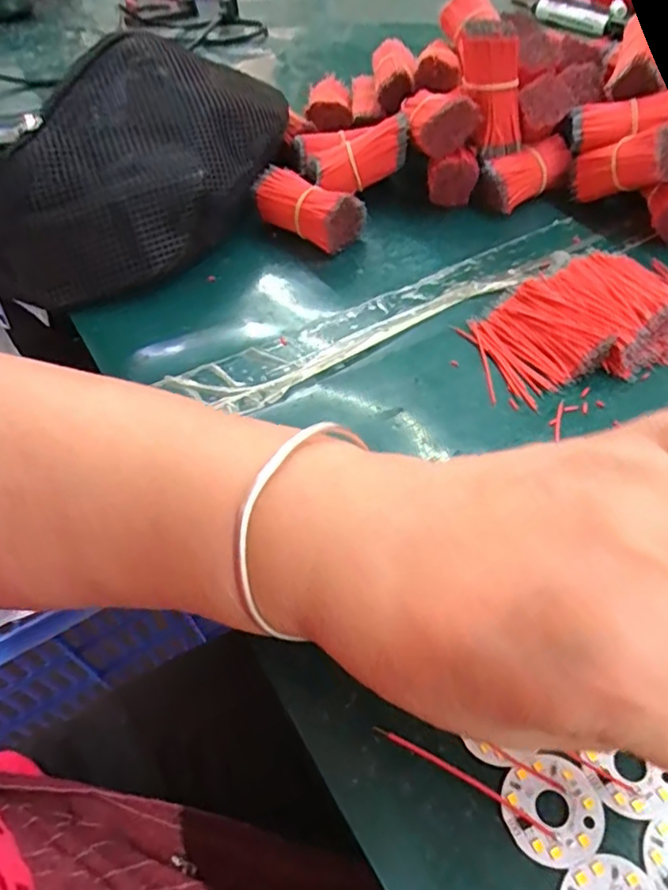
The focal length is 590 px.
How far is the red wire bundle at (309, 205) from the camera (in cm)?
39.2
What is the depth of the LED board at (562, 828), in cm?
18.6
